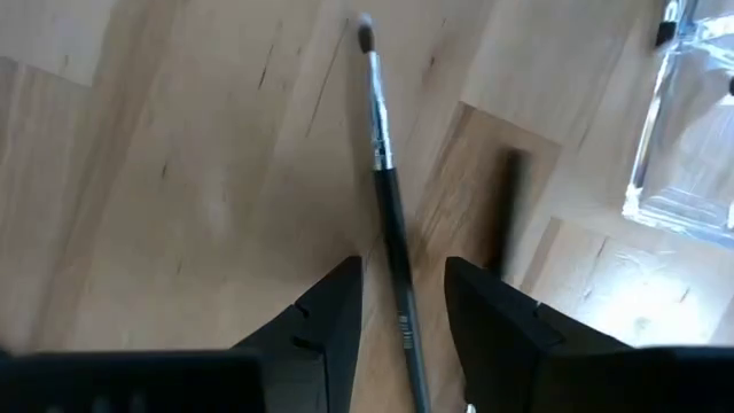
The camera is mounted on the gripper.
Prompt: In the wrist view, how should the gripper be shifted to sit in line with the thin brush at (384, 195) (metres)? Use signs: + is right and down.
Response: (-0.01, -0.02)

